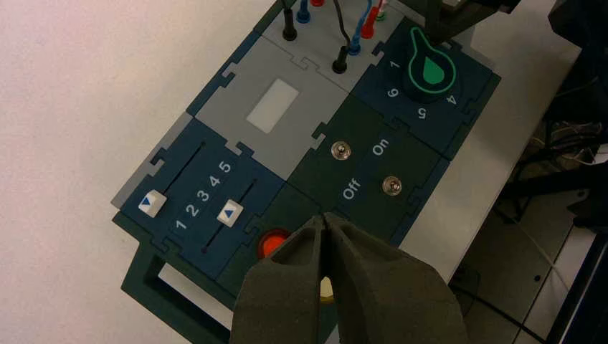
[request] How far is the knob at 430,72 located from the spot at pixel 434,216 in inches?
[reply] The distance from the knob at 430,72 to the spot at pixel 434,216 is 6.6 inches.
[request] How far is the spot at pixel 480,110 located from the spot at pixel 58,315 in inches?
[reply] The distance from the spot at pixel 480,110 to the spot at pixel 58,315 is 18.2 inches.
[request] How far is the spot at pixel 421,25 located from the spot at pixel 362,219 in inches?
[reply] The distance from the spot at pixel 421,25 to the spot at pixel 362,219 is 7.6 inches.
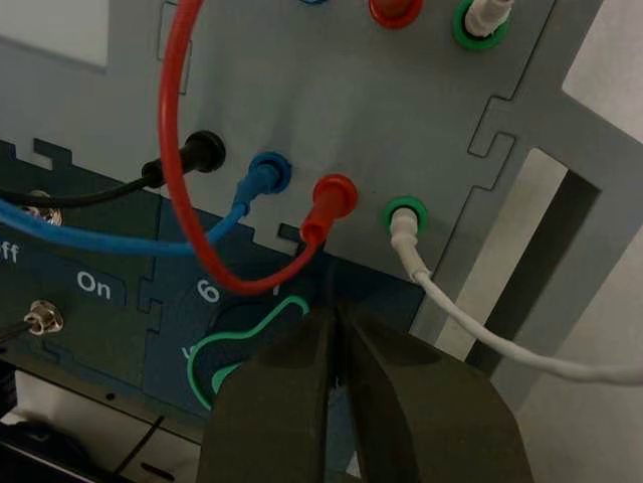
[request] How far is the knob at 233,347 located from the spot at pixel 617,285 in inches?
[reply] The distance from the knob at 233,347 to the spot at pixel 617,285 is 7.5 inches.
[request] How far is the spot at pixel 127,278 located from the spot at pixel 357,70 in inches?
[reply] The distance from the spot at pixel 127,278 to the spot at pixel 357,70 is 4.7 inches.
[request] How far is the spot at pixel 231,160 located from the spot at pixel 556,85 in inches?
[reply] The distance from the spot at pixel 231,160 to the spot at pixel 556,85 is 3.7 inches.
